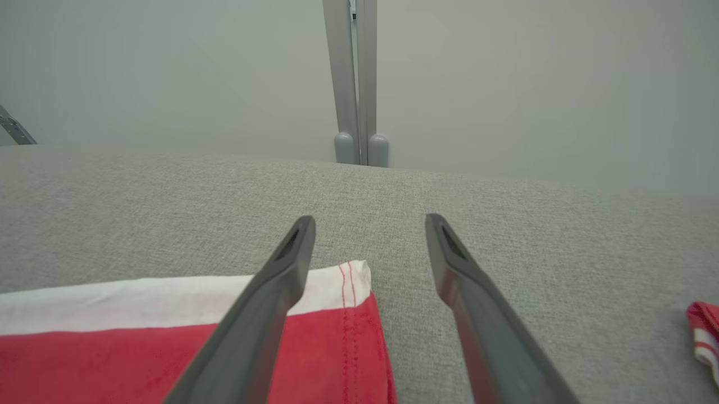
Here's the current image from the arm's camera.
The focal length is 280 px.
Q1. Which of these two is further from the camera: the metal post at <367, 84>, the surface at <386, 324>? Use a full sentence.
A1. In terms of distance to the camera, between the metal post at <367, 84> and the surface at <386, 324> the larger belongs to the metal post at <367, 84>.

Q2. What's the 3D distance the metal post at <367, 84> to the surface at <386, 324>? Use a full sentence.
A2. Between the metal post at <367, 84> and the surface at <386, 324>, the distance is 41.2 cm.

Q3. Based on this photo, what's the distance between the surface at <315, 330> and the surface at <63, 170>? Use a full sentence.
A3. The vector from the surface at <315, 330> to the surface at <63, 170> has a length of 31.9 cm.

